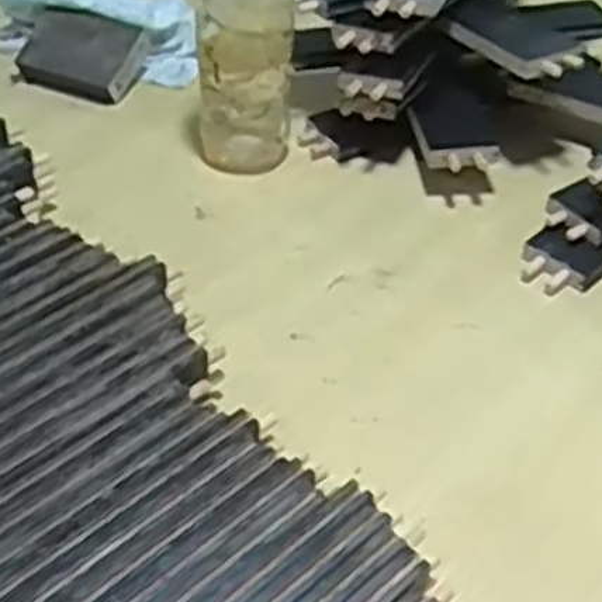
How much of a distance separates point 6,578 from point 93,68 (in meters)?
0.545

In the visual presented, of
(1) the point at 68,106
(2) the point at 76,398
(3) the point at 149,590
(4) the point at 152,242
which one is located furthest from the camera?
(1) the point at 68,106

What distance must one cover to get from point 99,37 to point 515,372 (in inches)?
19.25

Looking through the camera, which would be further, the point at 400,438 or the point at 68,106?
the point at 68,106

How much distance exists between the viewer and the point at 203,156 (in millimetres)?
836

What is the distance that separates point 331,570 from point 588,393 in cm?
25.4

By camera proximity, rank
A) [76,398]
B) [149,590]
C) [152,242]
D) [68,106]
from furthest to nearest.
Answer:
1. [68,106]
2. [152,242]
3. [76,398]
4. [149,590]

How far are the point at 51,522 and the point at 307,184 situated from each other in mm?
407

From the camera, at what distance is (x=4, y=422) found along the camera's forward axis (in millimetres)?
555

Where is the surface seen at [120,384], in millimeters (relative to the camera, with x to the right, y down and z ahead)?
(-104, 48, 584)

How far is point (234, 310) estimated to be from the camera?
0.693 m

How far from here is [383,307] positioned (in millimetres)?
722

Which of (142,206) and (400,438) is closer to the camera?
(400,438)

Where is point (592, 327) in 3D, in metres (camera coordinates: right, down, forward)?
(0.204, 0.018, 0.709)

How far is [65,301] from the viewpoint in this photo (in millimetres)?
633

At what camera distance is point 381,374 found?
0.672 metres

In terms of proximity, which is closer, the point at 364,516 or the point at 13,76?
the point at 364,516

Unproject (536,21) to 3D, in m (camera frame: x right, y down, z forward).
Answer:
(0.199, -0.236, 0.864)

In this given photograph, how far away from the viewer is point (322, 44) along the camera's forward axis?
0.850 meters

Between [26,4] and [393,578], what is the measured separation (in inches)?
26.52

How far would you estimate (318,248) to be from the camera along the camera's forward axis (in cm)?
77.2

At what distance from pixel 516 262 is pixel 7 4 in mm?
536

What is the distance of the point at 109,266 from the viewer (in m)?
0.664
